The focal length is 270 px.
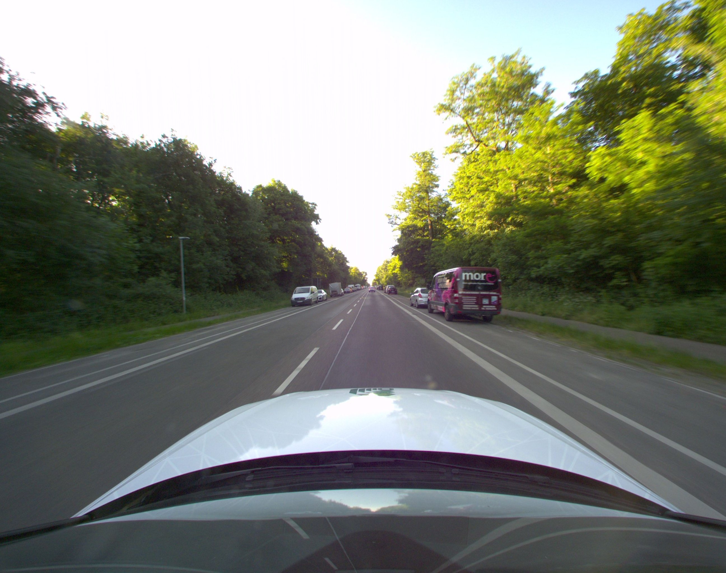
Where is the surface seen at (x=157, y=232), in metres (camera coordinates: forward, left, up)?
(24.70, 19.15, 4.71)

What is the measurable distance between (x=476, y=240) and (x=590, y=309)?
1513cm

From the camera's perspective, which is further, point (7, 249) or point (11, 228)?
point (11, 228)

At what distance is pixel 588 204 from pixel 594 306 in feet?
14.6

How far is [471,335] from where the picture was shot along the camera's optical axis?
27.4 ft

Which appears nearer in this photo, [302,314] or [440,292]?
[440,292]

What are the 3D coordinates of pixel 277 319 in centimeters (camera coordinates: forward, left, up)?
(1428, 476, -179)

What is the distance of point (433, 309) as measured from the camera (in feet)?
50.8

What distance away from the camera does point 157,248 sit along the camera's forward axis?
1929 centimetres

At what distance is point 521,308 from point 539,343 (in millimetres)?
9887

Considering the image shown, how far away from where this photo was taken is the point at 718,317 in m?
7.18

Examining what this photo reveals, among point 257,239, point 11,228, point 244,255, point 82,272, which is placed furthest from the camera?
point 257,239

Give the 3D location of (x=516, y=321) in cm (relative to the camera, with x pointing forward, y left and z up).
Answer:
(1100, -601, -148)

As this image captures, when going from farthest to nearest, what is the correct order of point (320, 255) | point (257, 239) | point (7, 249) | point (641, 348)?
point (320, 255), point (257, 239), point (7, 249), point (641, 348)

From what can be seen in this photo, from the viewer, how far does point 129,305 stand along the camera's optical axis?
14778mm

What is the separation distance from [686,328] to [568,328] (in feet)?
9.12

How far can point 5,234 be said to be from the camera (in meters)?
8.65

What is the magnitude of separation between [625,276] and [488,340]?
8169 mm

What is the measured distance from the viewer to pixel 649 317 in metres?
8.37

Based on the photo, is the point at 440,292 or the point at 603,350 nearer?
the point at 603,350

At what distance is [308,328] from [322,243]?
160ft

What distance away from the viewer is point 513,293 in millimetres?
21102

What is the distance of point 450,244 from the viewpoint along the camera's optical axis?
30.8 metres
